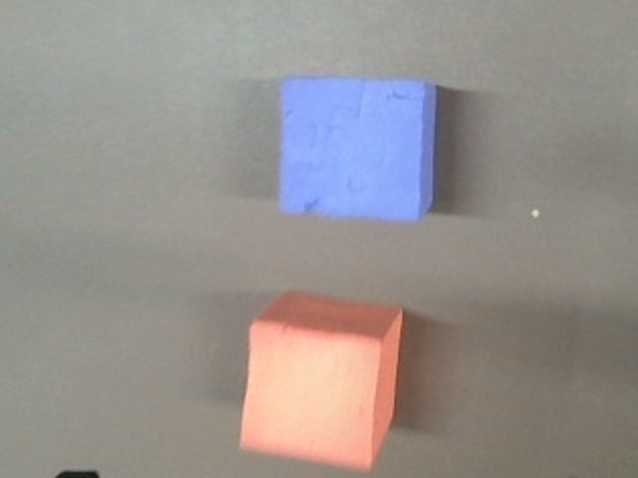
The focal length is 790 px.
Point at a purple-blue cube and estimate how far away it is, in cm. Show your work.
Pixel: (358, 145)
Edges: (358, 78), (358, 216)
Size in pixels = 216 - 78 = 138 px
True size ~ 5.8 cm
Distance from the camera = focal length * true size / size in pixels = 790 * 5.8 / 138 = 33.2 cm
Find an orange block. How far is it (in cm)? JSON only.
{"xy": [322, 363], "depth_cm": 35.2}
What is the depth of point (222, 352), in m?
0.42
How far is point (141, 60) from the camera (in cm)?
40.1
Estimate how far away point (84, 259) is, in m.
0.42
